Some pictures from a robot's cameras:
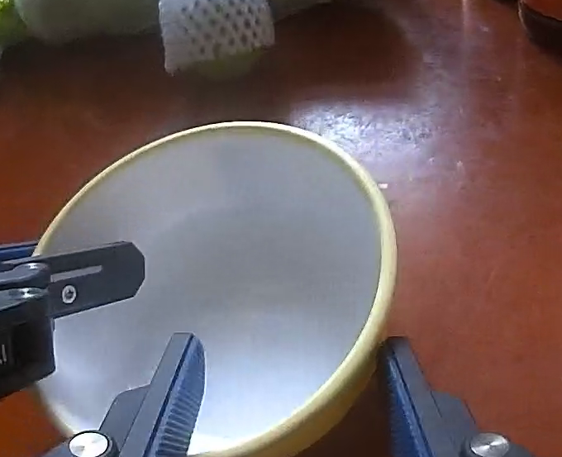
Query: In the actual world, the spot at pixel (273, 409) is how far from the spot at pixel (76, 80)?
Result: ~28.1cm
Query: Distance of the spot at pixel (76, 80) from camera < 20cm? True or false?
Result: false
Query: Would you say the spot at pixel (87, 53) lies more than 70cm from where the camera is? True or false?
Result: false
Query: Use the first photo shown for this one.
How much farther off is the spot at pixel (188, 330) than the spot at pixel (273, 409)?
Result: ~2.4cm
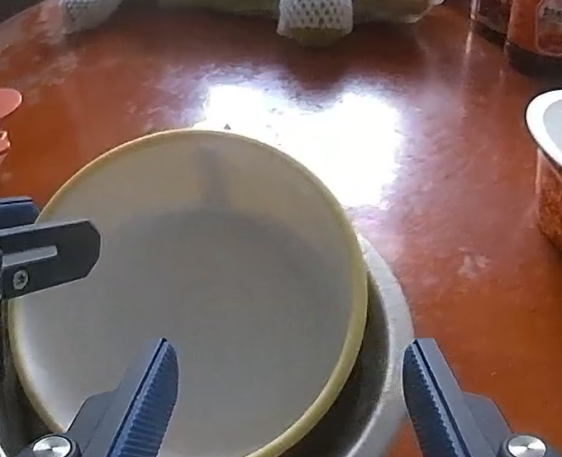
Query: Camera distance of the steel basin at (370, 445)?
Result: ~12.2cm
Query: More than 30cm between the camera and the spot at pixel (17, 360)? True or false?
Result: false
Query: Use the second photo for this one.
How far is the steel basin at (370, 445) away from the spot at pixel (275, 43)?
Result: ~37.0cm
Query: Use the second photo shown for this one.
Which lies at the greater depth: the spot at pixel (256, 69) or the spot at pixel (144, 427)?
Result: the spot at pixel (256, 69)
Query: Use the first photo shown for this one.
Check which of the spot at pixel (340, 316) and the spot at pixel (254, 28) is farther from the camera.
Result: the spot at pixel (254, 28)
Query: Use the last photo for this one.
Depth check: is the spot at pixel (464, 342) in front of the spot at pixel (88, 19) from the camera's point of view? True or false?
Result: true
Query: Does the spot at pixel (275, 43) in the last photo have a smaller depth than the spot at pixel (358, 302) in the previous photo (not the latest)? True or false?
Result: false
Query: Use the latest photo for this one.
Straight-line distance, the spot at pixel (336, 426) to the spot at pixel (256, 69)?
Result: ~30.6cm
